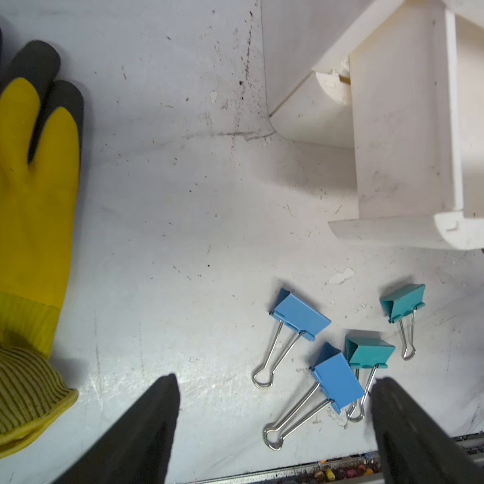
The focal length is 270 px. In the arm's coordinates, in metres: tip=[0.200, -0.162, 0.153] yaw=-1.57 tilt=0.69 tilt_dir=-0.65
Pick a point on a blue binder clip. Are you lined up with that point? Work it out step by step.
Blue binder clip: pixel (305, 321)
Spot straight below the gripper: (203, 316)
Error right in the picture ≈ 0.088 m
Error up in the picture ≈ -0.011 m
Picture right, in the arm's axes = (cos(yaw), sin(yaw)) = (cos(-1.57), sin(-1.57)) = (0.001, -1.000)
Picture up, in the arm's axes = (-sin(yaw), cos(yaw)) = (1.000, 0.001)
Move = error right · picture right + error up · picture up = 0.088 · (0.001, -1.000) + (-0.011) · (1.000, 0.001) = (-0.011, -0.088) m
Target = tip + move = (0.200, -0.162) + (-0.011, -0.088) = (0.189, -0.250) m
Distance to move = √((-0.011)² + (-0.088)²) = 0.089 m
Lined up (within 0.02 m)? 0.089 ≥ 0.02, so no
